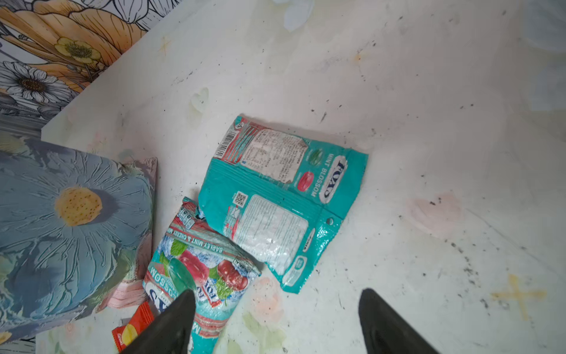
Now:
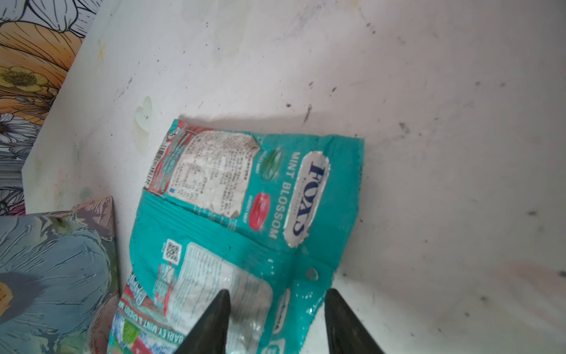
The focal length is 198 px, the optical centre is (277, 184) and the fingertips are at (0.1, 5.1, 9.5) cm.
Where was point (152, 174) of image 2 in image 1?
[224, 149]
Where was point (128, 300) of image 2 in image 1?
[177, 227]
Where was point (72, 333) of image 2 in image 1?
[128, 247]
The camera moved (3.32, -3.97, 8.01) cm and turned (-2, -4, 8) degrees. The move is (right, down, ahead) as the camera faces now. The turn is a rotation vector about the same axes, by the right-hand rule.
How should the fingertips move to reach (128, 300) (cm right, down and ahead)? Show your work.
In image 1: (177, 227)
Lens distortion: small
With the camera's turn undone = (177, 227) rotated by (2, 4, -8) degrees = (201, 231)
Shift in x = 201 - 128 = 73 px
Pixels from centre = 201 - 277 = -76 px
Depth = (focal length * move right - pixels from centre * move ahead) / shift = (198 * 3.32 - (-76) * 8.01) / 73 = (657.36 - (-608.76)) / 73 = 1266.12 / 73 = 17.3 cm
Right of the camera ≈ -13.0 cm
Down from the camera ≈ 9.4 cm
From the fingertips = (right, down, depth) - fingertips = (-13.0, 9.4, 17.3) - (0.1, 5.1, 9.5) = (-13.1, 4.3, 7.8) cm
Is that point where the fingertips would close? no
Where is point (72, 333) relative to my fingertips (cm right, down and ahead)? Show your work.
In image 1: (128, 247)
Lens distortion: small
With the camera's turn undone = (128, 247) rotated by (2, 4, -8) degrees = (159, 255)
Shift in x = 159 - 72 = 87 px
Pixels from centre = 159 - 277 = -118 px
Depth = (focal length * move right - pixels from centre * move ahead) / shift = (198 * 3.32 - (-118) * 8.01) / 87 = (657.36 - (-945.18)) / 87 = 1602.54 / 87 = 18.4 cm
Right of the camera ≈ -19.2 cm
Down from the camera ≈ 12.9 cm
From the fingertips = (right, down, depth) - fingertips = (-19.2, 12.9, 18.4) - (0.1, 5.1, 9.5) = (-19.3, 7.8, 8.9) cm
Is that point where the fingertips would close? no
